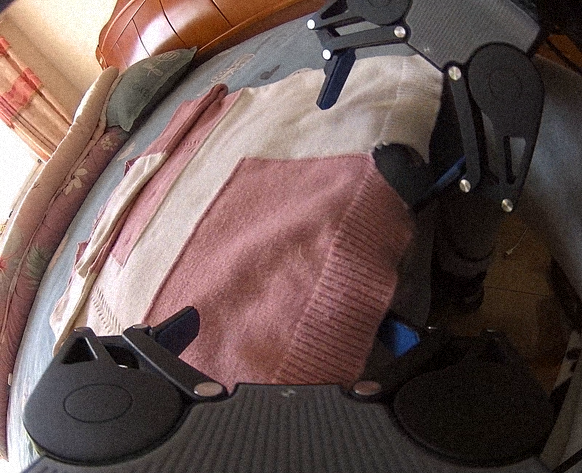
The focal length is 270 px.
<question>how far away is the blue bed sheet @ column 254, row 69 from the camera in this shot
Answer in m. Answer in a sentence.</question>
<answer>The depth is 0.412m.</answer>
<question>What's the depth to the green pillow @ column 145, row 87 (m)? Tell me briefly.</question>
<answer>Roughly 0.749m from the viewpoint.</answer>
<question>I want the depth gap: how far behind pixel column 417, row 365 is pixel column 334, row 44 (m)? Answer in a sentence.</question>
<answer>It's 0.075m deeper.</answer>
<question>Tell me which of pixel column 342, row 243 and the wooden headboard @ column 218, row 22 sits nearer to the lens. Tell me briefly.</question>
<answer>Closer: pixel column 342, row 243</answer>
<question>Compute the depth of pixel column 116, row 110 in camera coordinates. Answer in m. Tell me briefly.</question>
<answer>About 0.754m from the camera.</answer>
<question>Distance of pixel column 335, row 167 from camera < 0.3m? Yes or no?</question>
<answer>yes</answer>
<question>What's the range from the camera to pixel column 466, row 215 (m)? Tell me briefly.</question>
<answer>0.297m or so.</answer>
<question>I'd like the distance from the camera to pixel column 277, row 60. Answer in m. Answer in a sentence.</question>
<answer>It's 0.375m away.</answer>
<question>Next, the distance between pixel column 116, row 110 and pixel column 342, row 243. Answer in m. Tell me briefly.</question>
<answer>1.022m</answer>
